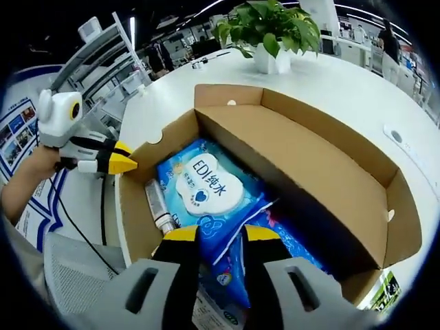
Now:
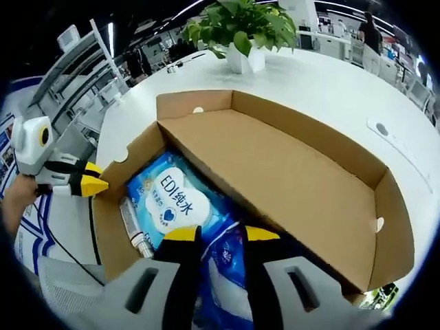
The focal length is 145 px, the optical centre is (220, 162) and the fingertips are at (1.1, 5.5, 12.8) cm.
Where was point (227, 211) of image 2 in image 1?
[260, 193]
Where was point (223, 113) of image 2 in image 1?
[254, 107]
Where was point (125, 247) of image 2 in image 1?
[149, 227]
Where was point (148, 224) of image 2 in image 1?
[177, 205]
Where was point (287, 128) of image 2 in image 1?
[310, 126]
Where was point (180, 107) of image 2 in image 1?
[216, 98]
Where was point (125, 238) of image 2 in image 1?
[149, 218]
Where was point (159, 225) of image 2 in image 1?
[189, 205]
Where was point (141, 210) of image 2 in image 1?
[170, 192]
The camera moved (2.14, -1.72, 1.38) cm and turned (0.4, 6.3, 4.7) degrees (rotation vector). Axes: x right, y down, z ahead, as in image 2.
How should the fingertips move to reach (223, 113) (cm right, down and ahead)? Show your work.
In image 1: (254, 107)
Lens distortion: too large to triangulate
Depth ≈ 24.8 cm
Right of the camera ≈ 0.5 cm
Down from the camera ≈ -8.8 cm
Offset = (right, down, depth) − fingertips = (0.5, -8.8, 24.8) − (1.1, 5.5, 12.8) = (-0.6, -14.3, 12.0) cm
Is that point where the fingertips would close? no
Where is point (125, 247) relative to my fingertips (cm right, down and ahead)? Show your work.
In image 1: (149, 227)
Lens distortion: too large to triangulate
Depth ≈ 13.7 cm
Right of the camera ≈ -12.6 cm
Down from the camera ≈ 11.2 cm
Offset = (right, down, depth) − fingertips = (-12.6, 11.2, 13.7) − (1.1, 5.5, 12.8) = (-13.7, 5.7, 0.9) cm
Is that point where the fingertips would close? no
